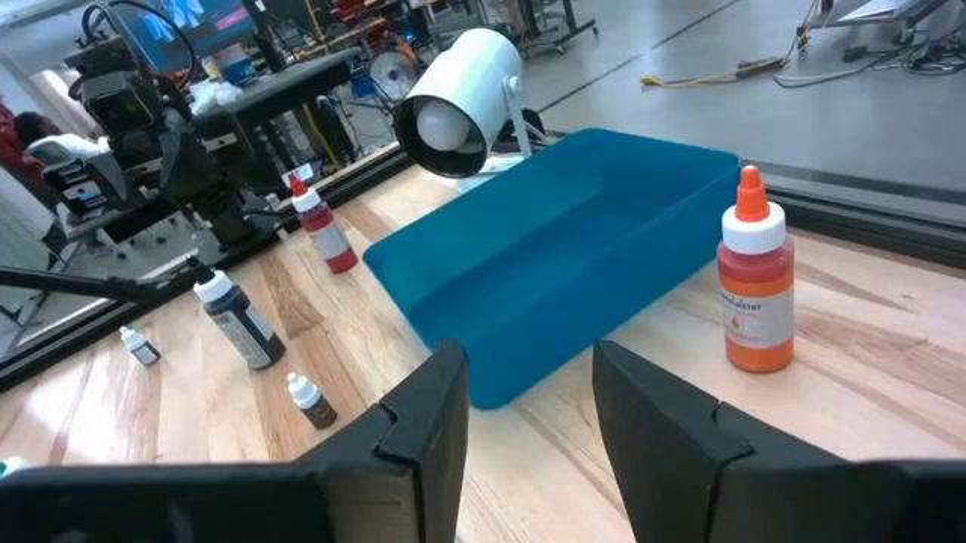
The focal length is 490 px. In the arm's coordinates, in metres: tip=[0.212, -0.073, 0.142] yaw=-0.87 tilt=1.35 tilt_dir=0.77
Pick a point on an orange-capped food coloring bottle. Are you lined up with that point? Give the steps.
Orange-capped food coloring bottle: pixel (756, 251)
Going straight down, the gripper lands: below the picture
Offset right in the picture ≈ 0.101 m
Offset up in the picture ≈ 0.119 m
Picture right, in the arm's axes = (cos(yaw), sin(yaw)) = (cos(-0.87), sin(-0.87)) = (0.645, -0.764)
Picture up, in the arm's axes = (-sin(yaw), cos(yaw)) = (0.764, 0.645)
Move = offset right × picture right + offset up × picture up = 0.101 × (0.645, -0.764) + 0.119 × (0.764, 0.645) = (0.156, 0.000) m
New position = tip + move = (0.212, -0.073) + (0.156, 0.000) = (0.368, -0.073) m
Distance to move = √(0.156² + 0.000²) = 0.156 m
Lined up (within 0.02 m)? 0.156 ≥ 0.02, so no
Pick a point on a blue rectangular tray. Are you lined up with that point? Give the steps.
Blue rectangular tray: pixel (535, 263)
Going straight down, the gripper lands: below the picture
Offset right in the picture ≈ -0.014 m
Offset up in the picture ≈ 0.294 m
Picture right, in the arm's axes = (cos(yaw), sin(yaw)) = (cos(-0.87), sin(-0.87)) = (0.645, -0.764)
Picture up, in the arm's axes = (-sin(yaw), cos(yaw)) = (0.764, 0.645)
Move = offset right × picture right + offset up × picture up = -0.014 × (0.645, -0.764) + 0.294 × (0.764, 0.645) = (0.216, 0.200) m
New position = tip + move = (0.212, -0.073) + (0.216, 0.200) = (0.428, 0.127) m
Distance to move = √(0.216² + 0.200²) = 0.294 m
Lined up (within 0.02 m)? 0.294 ≥ 0.02, so no
